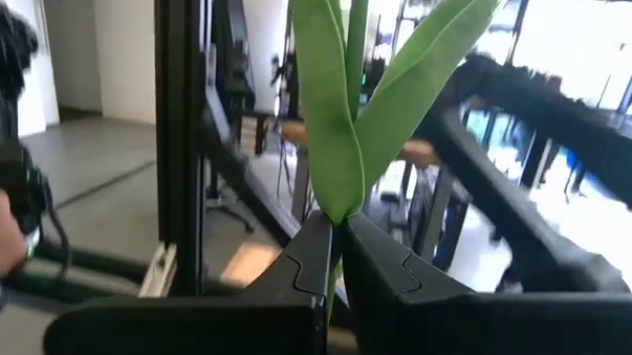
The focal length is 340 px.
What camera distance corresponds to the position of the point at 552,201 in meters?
3.113

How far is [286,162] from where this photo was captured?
1500 millimetres

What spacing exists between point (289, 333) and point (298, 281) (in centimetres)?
2.8

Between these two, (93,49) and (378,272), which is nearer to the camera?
(378,272)

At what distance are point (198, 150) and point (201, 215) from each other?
71mm

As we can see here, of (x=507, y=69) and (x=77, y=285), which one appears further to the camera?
(x=77, y=285)

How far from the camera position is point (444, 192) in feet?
4.508

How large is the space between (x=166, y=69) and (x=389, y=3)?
13.562ft

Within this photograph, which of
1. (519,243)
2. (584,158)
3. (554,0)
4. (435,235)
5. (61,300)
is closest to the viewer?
(584,158)

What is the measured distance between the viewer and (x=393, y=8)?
3841mm

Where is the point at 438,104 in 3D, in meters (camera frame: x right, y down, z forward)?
(0.137, -0.082, 0.382)

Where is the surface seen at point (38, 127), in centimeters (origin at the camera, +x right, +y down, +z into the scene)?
(-285.8, -51.7, 338.4)

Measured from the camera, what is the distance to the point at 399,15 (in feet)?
12.671

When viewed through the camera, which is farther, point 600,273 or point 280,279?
point 600,273

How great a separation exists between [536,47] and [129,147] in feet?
14.228

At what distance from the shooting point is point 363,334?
8.1 cm

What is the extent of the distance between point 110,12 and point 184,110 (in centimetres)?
408.9

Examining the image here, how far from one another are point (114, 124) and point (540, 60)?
16.014 ft

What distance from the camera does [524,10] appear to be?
3.518 meters

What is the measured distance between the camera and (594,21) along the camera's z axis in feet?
11.592

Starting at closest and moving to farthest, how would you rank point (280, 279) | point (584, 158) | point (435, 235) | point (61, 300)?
point (280, 279)
point (584, 158)
point (61, 300)
point (435, 235)

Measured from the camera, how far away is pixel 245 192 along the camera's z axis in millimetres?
296

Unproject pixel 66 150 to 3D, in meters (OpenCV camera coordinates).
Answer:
(-2.247, -0.245, 2.977)
